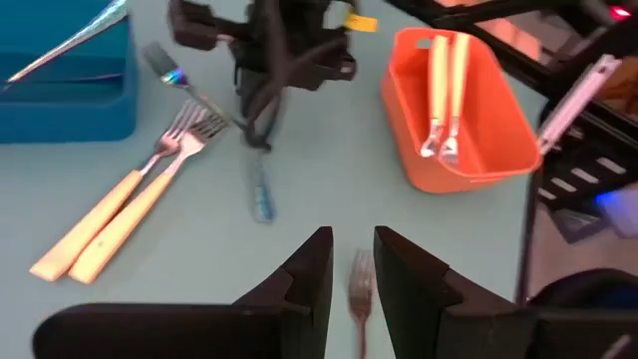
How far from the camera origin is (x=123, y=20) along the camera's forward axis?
0.311 m

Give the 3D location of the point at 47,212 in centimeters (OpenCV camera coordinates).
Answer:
(-23.9, 2.6, 27.7)

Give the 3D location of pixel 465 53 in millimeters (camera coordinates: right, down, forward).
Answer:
(185, -167, 414)

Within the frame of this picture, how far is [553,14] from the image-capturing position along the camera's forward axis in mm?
696

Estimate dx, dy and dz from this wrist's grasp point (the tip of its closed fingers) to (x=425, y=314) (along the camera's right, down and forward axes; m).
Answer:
(0.011, 0.008, -0.045)

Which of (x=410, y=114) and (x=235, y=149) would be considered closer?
(x=235, y=149)

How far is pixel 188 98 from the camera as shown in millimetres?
363

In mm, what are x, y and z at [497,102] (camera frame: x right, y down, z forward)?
(225, -103, 409)

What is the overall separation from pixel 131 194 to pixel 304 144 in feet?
0.611

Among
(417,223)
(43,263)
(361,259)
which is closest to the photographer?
(43,263)

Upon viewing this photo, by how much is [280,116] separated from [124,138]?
6.53 inches

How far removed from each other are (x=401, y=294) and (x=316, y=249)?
2.4 centimetres

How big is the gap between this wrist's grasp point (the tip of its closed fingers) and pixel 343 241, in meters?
0.236

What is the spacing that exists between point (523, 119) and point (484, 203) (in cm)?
11.3

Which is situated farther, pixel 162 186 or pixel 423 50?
pixel 423 50

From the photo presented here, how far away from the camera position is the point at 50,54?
0.970 feet

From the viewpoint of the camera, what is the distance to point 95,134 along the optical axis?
0.302 meters

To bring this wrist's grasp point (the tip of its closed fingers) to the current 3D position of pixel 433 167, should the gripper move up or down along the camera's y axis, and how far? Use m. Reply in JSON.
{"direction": "up", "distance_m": 0.036}

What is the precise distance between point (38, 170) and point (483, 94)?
50.4 centimetres

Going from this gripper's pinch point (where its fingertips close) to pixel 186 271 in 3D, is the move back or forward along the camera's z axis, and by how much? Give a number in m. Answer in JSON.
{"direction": "forward", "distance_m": 0.179}

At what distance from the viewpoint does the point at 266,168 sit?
0.353 m

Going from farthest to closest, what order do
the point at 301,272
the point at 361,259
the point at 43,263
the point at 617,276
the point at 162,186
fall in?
the point at 617,276 > the point at 361,259 > the point at 162,186 > the point at 43,263 > the point at 301,272

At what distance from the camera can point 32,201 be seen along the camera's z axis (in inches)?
10.95

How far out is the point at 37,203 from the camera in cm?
27.8

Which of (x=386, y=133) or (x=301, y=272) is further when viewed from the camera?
(x=386, y=133)

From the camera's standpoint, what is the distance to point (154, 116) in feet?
1.123

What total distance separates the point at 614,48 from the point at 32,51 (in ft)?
2.321
